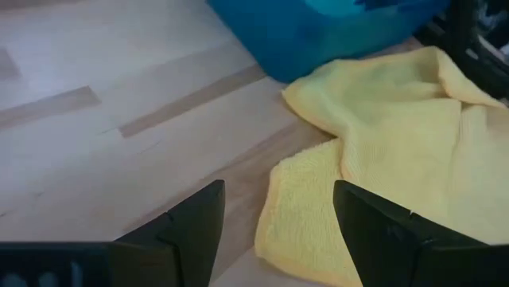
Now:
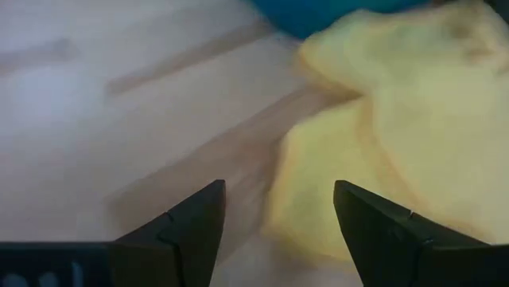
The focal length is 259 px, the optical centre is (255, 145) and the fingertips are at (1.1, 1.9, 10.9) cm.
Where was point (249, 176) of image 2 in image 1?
[241, 206]
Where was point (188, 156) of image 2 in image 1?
[192, 188]
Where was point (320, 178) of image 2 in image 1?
[302, 207]
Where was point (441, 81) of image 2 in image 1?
[404, 121]
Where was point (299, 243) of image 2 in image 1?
[282, 263]
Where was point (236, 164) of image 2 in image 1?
[231, 195]
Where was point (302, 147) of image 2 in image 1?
[288, 178]
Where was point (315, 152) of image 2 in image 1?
[297, 185]
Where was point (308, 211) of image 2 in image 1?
[292, 236]
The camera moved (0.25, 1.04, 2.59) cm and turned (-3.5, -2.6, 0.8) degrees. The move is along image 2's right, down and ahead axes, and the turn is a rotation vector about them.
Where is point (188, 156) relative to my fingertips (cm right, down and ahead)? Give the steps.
In image 1: (192, 188)
Lens distortion: small
With the camera's turn undone = (192, 188) rotated by (3.5, 2.6, -0.8) degrees = (205, 172)
Parallax in x = 205 - 188 = 17 px
Pixels from centre = 205 - 255 = -50 px
Depth = (focal length * move right - pixels from centre * move ahead) / parallax = (259 * 0.25 - (-50) * 2.59) / 17 = (64.75 - (-129.5)) / 17 = 194.25 / 17 = 11.4 cm
Right of the camera = (x - centre x) * depth / focal length = (188 - 255) * 11.4 / 259 = -2.9 cm
Down from the camera = (y - centre y) * depth / focal length = (156 - 145) * 11.4 / 259 = 0.5 cm
From the fingertips = (right, down, depth) - fingertips = (-2.9, 0.5, 11.4) - (1.1, 1.9, 10.9) = (-4.0, -1.4, 0.5) cm
Between the fingers? maybe
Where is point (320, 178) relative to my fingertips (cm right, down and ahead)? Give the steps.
In image 1: (302, 207)
Lens distortion: small
With the camera's turn undone = (302, 207) rotated by (3.5, 2.6, -0.8) degrees = (314, 190)
Parallax in y = 190 - 178 = 12 px
Pixels from centre = 190 - 145 = 45 px
Depth = (focal length * move down - pixels from centre * move ahead) / parallax = (259 * 1.04 - 45 * 2.59) / 12 = (269.36 - 116.55) / 12 = 152.81 / 12 = 12.7 cm
Right of the camera = (x - centre x) * depth / focal length = (320 - 255) * 12.7 / 259 = 3.2 cm
Down from the camera = (y - centre y) * depth / focal length = (178 - 145) * 12.7 / 259 = 1.6 cm
From the fingertips = (right, down, depth) - fingertips = (3.2, 1.6, 12.7) - (1.1, 1.9, 10.9) = (2.1, -0.3, 1.8) cm
Between the fingers? no
